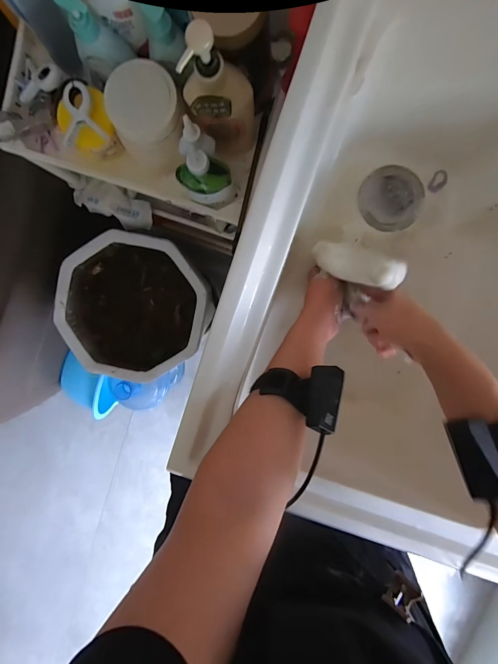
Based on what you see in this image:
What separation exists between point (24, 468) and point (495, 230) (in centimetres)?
175.7

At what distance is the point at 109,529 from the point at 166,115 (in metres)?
1.543

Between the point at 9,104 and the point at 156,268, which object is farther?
the point at 156,268

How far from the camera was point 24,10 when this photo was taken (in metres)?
0.424

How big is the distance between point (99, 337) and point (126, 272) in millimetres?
184

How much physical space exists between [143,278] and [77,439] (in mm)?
899

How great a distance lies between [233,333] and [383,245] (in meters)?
0.369

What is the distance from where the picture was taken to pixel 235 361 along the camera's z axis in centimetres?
36.3

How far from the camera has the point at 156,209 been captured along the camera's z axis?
0.723 m

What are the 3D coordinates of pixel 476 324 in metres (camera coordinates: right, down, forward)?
(0.352, -0.012, 0.491)

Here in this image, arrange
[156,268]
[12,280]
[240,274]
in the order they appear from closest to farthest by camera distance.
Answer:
1. [240,274]
2. [12,280]
3. [156,268]

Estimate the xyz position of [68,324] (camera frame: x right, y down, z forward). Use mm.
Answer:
(-429, -17, 753)

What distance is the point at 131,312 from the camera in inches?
33.07

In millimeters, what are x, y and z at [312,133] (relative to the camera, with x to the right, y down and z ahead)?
(67, -209, 334)

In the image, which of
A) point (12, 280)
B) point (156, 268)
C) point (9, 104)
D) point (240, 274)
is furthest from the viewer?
point (156, 268)

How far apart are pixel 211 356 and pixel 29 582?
1818 mm

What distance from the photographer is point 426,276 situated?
1.788 feet

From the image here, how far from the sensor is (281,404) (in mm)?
348

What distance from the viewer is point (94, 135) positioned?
1.635ft

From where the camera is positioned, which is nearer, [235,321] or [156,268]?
[235,321]

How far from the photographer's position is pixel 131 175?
1.725 feet

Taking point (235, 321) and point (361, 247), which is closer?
point (235, 321)

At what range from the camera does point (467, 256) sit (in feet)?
1.683
